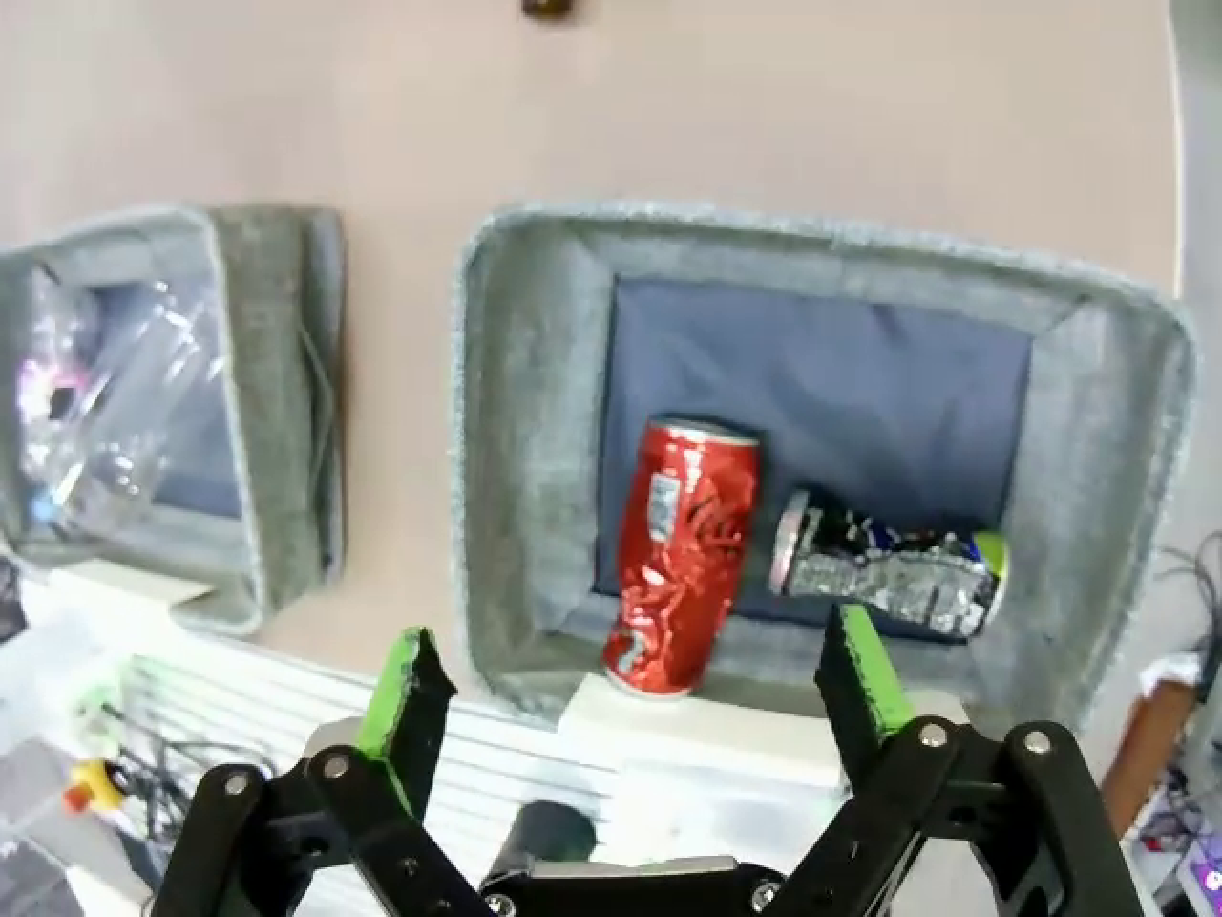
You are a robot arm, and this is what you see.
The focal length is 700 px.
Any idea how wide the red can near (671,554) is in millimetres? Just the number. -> 57
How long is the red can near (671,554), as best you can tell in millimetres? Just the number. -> 124
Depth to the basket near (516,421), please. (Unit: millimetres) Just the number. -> 315
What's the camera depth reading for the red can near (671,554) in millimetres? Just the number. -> 302
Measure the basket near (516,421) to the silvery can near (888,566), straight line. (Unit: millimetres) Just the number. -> 178
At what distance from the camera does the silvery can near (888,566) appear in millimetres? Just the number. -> 283
